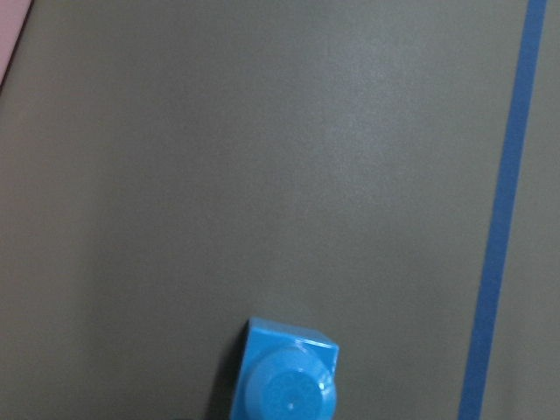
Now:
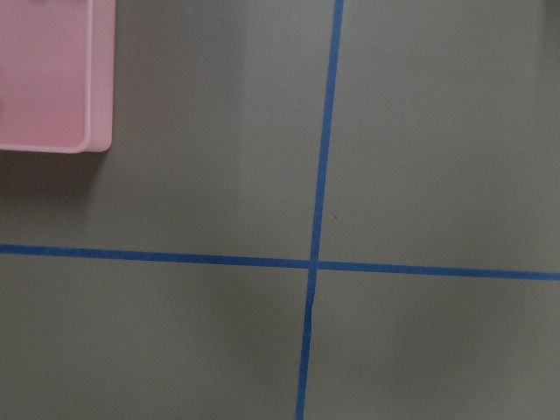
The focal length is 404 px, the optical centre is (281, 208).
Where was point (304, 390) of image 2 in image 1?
out of view
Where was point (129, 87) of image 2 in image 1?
out of view
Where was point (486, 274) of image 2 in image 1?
out of view
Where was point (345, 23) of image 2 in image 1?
[521, 208]
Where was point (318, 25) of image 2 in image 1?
[460, 207]
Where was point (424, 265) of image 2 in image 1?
out of view
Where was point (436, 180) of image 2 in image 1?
out of view
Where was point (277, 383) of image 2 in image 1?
out of view
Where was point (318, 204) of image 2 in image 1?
out of view
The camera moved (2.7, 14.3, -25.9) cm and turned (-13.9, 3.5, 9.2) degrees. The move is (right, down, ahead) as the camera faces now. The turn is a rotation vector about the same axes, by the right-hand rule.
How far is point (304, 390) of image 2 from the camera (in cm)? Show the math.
Same point in image 1: out of view, so can't triangulate
Depth ≈ 46.7 cm
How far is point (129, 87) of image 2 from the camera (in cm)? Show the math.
Same point in image 1: out of view, so can't triangulate
Depth ≈ 42.3 cm
